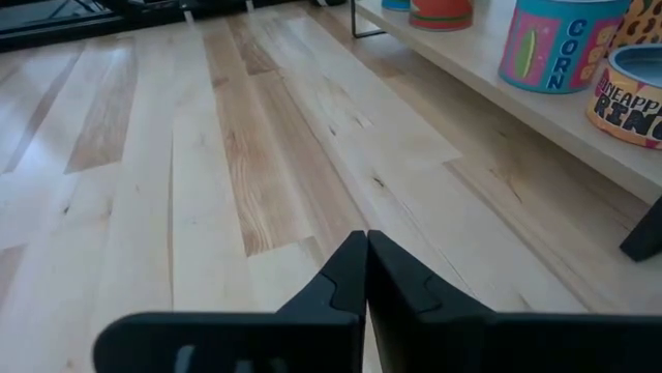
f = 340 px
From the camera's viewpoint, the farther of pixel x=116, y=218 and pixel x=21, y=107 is pixel x=21, y=107.
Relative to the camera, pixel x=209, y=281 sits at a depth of 192 millimetres.
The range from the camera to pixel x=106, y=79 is 421 millimetres.
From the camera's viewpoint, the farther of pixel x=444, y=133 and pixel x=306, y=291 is pixel x=444, y=133.
